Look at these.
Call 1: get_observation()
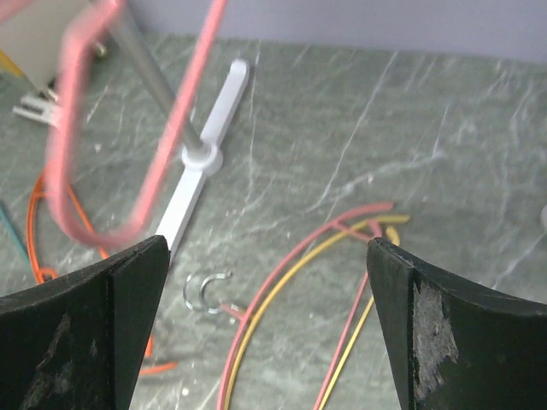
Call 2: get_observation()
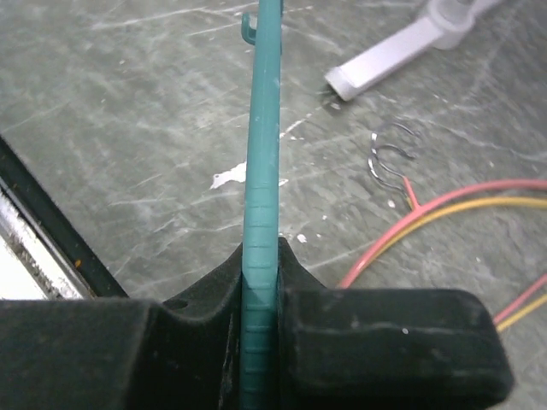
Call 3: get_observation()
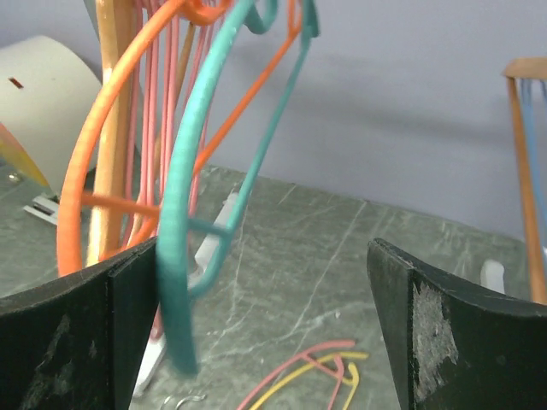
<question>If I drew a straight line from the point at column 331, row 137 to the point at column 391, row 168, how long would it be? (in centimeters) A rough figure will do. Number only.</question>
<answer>13</answer>
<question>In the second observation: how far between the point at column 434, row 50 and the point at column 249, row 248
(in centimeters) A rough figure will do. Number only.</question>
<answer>39</answer>
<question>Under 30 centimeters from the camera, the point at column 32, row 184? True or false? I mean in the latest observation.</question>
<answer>false</answer>
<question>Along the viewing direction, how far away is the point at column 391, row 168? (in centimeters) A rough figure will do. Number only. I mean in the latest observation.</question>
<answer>63</answer>
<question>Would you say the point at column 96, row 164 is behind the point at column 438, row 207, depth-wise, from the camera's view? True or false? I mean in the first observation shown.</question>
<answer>true</answer>
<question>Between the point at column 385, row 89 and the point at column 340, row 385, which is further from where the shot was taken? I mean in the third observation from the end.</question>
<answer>point at column 385, row 89</answer>
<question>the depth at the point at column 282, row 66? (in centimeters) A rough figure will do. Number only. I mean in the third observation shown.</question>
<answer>54</answer>
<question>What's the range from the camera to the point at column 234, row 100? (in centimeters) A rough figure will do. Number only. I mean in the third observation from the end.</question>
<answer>54</answer>
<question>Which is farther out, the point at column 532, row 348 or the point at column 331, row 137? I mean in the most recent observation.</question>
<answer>point at column 331, row 137</answer>
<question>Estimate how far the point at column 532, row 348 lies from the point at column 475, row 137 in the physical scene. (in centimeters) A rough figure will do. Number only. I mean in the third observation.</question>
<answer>57</answer>
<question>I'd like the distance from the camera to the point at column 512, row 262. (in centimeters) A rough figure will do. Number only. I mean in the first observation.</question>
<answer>41</answer>
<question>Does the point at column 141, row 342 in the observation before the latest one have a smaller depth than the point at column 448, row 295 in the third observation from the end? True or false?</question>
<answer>true</answer>
